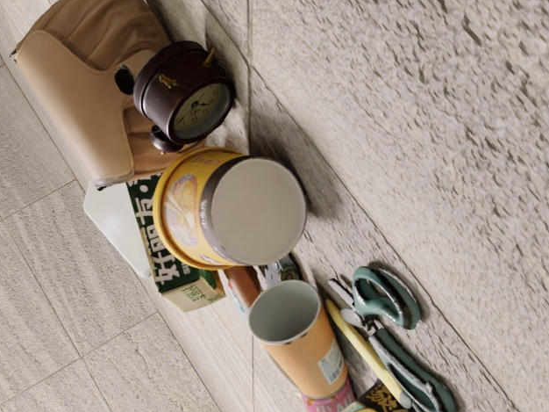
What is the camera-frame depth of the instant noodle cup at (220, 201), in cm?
73.1
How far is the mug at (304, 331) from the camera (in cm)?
84.4
